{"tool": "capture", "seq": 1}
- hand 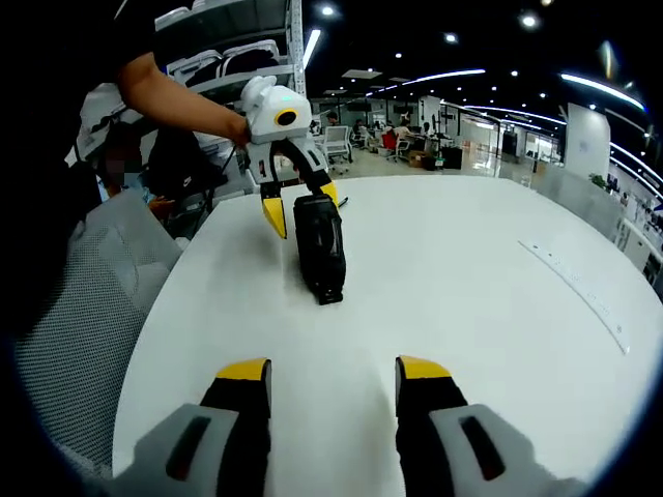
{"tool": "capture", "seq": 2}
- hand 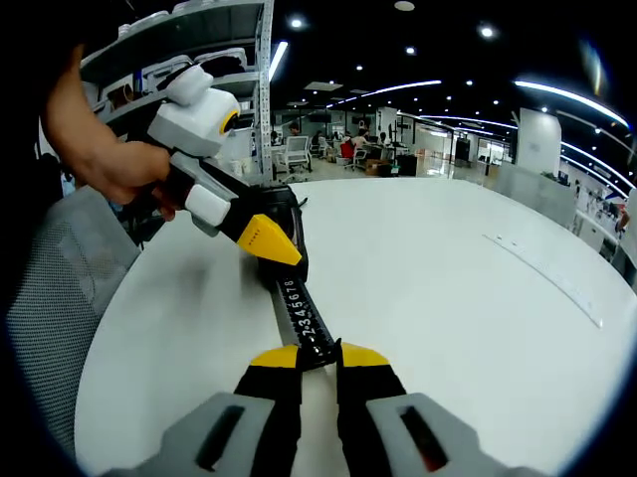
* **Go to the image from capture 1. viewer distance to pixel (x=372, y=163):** 4107 mm
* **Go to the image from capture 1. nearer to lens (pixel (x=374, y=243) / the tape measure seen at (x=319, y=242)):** the tape measure seen at (x=319, y=242)
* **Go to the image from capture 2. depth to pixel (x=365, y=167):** 4171 mm
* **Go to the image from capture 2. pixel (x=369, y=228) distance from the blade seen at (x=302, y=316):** 214 mm
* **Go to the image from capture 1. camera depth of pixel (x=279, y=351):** 168 mm
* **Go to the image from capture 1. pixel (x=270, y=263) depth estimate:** 277 mm
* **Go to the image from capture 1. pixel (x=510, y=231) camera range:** 320 mm
